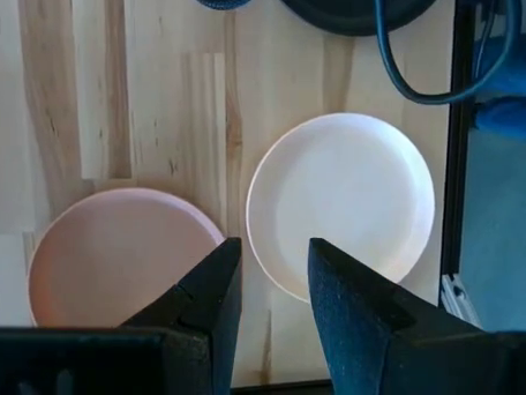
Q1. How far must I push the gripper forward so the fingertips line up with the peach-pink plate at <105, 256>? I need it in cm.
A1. 21.2 cm ahead.

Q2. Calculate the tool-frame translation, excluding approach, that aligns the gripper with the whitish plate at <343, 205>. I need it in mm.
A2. The gripper should go 86 mm to the right and 86 mm down.

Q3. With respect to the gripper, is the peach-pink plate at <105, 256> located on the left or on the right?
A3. Going by the photo, left.

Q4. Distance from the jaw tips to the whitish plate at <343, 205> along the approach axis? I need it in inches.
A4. Close to 9.9 in.

